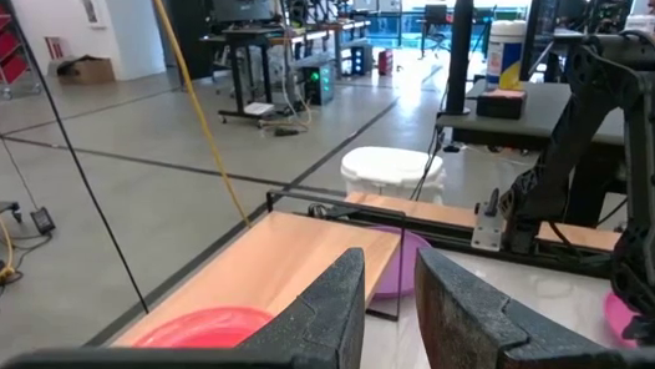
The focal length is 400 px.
Operator: Which would the camera see as farther away: the point at 192,226 or the point at 36,109? Tell me briefly.
Robot: That would be the point at 36,109.
Operator: How much further from the camera does the point at 10,180 appear to be than the point at 376,158? Tell me briefly.
Robot: by 4.9 ft
Operator: Give the depth of the point at 167,125 relative to the camera. Tell me briefly.
Robot: Roughly 14.8 ft from the viewpoint.
Operator: what is distance between the point at 192,226 and the point at 376,158
Tell me briefly.
Robot: Estimated: 4.4 ft.
